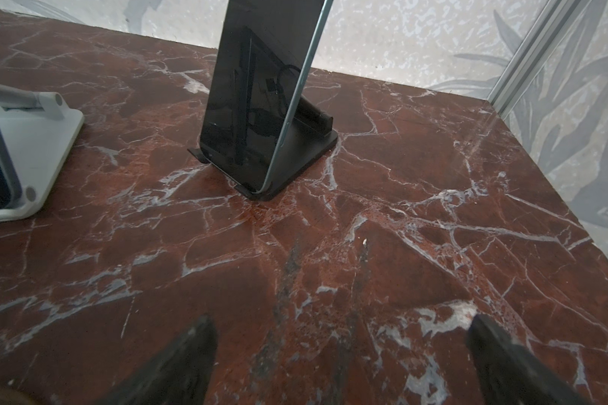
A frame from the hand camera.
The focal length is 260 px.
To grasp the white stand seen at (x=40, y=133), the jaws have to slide left.
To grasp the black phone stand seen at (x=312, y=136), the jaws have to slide left.
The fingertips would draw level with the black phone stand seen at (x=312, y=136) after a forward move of 198 millimeters.
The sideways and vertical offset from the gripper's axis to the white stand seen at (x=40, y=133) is 235 millimeters to the left and 28 millimeters up.
